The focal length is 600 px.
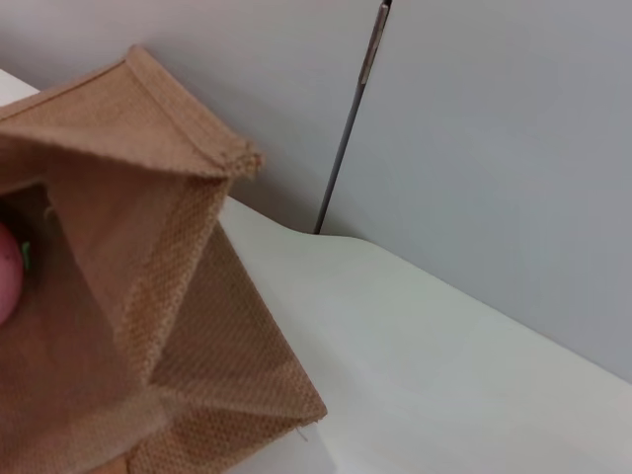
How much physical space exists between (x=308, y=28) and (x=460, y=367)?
0.209 m

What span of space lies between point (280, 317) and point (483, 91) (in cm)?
16.9

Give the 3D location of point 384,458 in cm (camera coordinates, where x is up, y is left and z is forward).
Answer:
(-11.4, -3.2, 31.2)

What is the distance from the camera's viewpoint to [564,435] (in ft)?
1.109

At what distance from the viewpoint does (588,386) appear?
361 millimetres

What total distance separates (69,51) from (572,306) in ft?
1.216

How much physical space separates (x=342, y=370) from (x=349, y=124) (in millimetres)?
139

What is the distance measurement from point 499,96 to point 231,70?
158 millimetres

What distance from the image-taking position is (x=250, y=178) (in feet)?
1.292

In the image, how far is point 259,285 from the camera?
364 millimetres

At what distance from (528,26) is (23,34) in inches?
14.10

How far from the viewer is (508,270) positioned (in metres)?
0.355

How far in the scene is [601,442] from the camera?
34.0cm

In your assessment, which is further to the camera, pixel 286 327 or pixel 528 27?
pixel 286 327

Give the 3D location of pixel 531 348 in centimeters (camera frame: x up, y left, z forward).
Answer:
(-6.8, -12.9, 37.1)

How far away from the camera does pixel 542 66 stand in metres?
0.261

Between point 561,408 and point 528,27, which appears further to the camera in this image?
point 561,408

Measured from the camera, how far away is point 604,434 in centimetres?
34.3

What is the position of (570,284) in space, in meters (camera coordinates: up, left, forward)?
(-0.026, -0.140, 0.340)

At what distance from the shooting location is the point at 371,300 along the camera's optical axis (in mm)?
372
